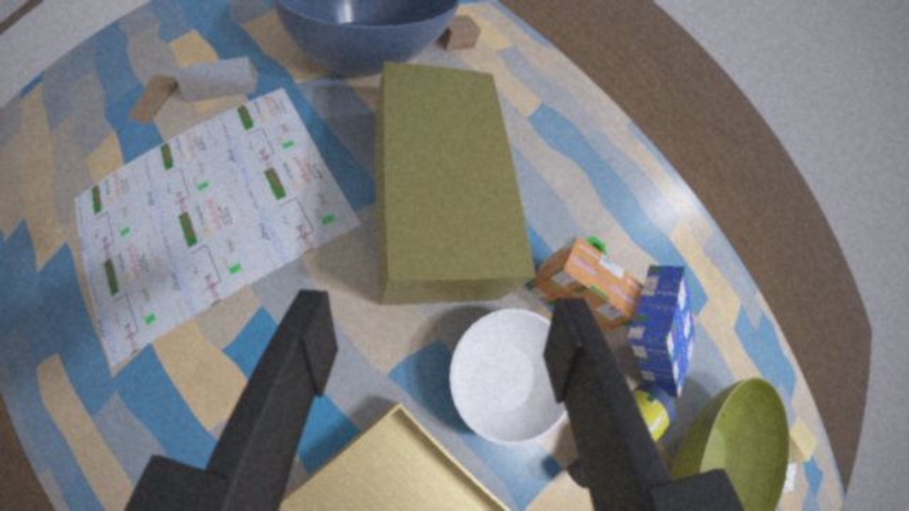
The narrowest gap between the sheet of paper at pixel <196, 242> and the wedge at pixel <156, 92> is 1.7 inches.
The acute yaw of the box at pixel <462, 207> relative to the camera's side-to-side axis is 84 deg.
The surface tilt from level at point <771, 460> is 70 deg.
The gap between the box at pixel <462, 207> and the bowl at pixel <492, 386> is 0.6 inches.
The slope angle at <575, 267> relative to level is 1 deg.
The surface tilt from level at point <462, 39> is 89 deg.
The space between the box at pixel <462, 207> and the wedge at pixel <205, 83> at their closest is 6.1 inches.
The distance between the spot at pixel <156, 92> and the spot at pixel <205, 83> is 3.4 inches.
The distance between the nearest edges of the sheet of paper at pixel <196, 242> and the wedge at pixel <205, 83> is 0.4 inches.
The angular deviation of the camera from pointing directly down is 25 deg.
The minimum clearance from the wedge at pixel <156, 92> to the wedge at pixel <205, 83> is 0.7 inches.
